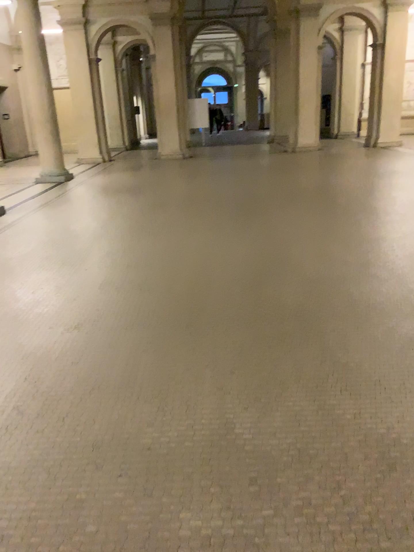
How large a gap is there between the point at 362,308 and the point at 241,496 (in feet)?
6.73

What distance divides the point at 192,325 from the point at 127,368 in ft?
2.24

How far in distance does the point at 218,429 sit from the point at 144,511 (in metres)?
0.56

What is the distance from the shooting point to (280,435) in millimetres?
2172

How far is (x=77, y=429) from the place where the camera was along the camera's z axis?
7.48 feet

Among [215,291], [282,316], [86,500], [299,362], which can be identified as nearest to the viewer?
[86,500]

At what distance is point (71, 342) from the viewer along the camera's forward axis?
317cm

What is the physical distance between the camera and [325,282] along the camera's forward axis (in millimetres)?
4027

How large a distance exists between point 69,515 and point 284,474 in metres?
0.89

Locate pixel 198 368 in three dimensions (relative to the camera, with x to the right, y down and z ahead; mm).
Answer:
(-47, 597, 2766)

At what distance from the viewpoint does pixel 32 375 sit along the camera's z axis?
110 inches

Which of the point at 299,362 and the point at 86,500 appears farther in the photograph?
the point at 299,362

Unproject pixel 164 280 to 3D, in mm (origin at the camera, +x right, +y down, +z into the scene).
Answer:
(-390, 96, 4230)

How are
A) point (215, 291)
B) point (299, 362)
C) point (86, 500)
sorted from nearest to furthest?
point (86, 500)
point (299, 362)
point (215, 291)

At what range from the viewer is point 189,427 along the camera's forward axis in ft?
7.41

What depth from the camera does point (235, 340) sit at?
3084 millimetres

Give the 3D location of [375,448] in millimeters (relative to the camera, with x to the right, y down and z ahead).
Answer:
(762, 805, 2062)

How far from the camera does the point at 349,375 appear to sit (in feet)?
8.61

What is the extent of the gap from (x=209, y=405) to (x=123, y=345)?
3.03ft

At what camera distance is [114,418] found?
2348 millimetres

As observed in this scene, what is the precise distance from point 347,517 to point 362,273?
9.09 feet

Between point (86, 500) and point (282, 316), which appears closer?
point (86, 500)
